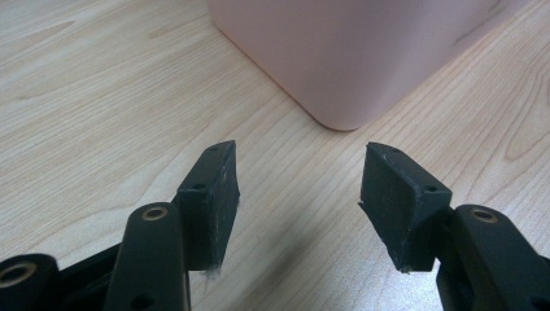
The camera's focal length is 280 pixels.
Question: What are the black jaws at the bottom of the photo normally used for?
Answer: They are used for gripping and holding objects.

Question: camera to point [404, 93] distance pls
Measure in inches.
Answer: 6.9 inches

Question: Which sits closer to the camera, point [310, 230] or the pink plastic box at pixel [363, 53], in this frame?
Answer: The pink plastic box at pixel [363, 53]

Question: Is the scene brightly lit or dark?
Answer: The scene is brightly lit, with the wood-grain surface clearly visible.

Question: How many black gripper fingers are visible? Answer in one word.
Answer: Two

